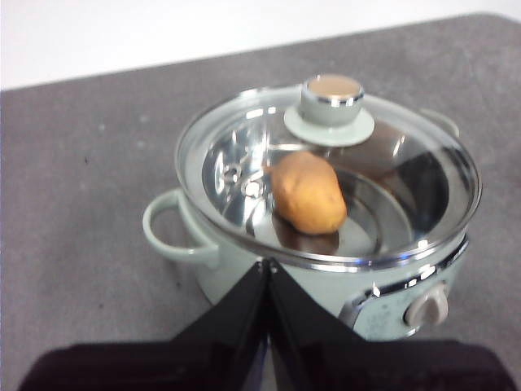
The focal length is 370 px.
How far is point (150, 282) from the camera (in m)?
0.373
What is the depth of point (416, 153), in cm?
35.0
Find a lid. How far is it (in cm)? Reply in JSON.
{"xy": [409, 182], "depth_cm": 36.2}
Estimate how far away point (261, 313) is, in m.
0.107
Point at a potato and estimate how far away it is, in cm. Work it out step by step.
Location: (308, 197)
Edges: (275, 199), (338, 187)
Apparent span = √((338 - 275)² + (199 - 187)²) = 64 px
Real span ≈ 6.1 cm
Depth = focal length × real span / apparent span = 370 × 6.1 / 64 = 35.3 cm
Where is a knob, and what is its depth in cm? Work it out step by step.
Location: (429, 309)
Edges: (409, 307), (447, 302)
Apparent span = √((447 - 409)² + (307 - 302)²) = 38 px
Real span ≈ 2.7 cm
Depth = focal length × real span / apparent span = 370 × 2.7 / 38 = 26.3 cm
